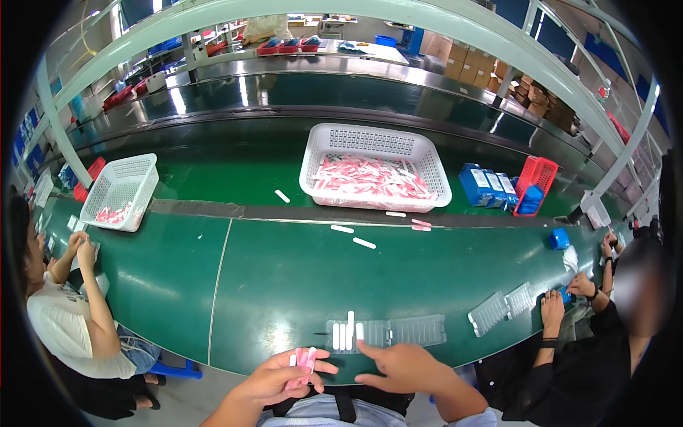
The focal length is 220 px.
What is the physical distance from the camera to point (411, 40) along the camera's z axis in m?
3.67

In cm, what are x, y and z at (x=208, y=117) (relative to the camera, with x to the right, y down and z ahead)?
(-57.3, -37.0, 74.5)

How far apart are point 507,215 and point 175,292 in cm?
96.6

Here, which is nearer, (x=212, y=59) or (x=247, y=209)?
(x=247, y=209)

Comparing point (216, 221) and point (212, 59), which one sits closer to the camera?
point (216, 221)

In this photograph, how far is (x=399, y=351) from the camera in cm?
27.7

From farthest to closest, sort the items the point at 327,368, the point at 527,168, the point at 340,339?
the point at 527,168 > the point at 340,339 > the point at 327,368

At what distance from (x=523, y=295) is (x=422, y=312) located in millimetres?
332

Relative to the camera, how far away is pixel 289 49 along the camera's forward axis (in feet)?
4.24

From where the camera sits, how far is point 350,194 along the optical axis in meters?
0.51

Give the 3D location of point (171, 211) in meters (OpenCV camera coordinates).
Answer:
(-0.475, 0.018, 0.465)

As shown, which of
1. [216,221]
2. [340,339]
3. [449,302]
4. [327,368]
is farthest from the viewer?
[216,221]

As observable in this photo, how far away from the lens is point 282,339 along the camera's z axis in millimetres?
339

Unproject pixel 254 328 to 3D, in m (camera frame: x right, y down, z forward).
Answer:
(-0.171, 0.234, 0.344)

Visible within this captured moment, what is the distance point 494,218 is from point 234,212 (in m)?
0.75

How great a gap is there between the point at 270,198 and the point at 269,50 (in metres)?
1.42

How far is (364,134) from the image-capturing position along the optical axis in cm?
63.0

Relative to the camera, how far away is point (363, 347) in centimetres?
32.2

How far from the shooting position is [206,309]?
1.143ft

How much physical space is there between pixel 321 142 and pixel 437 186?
0.35m

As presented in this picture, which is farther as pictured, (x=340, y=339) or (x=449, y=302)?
(x=449, y=302)

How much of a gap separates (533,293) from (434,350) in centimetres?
38.0

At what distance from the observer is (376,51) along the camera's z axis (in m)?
1.52
